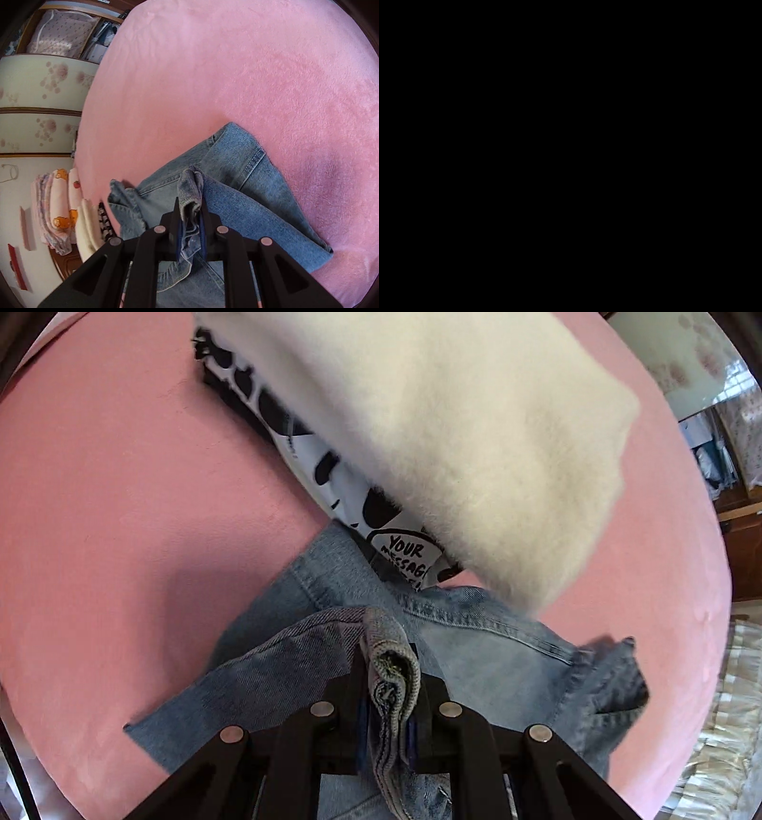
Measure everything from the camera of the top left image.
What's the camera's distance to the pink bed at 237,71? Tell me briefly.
About 15.9 centimeters.
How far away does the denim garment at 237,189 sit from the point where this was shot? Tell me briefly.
Depth: 15.3 centimeters.
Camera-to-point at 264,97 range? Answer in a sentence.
The camera is 14.2 centimeters from the point at 264,97.
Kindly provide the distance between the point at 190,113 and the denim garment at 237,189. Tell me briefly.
Close to 13.0 centimeters.
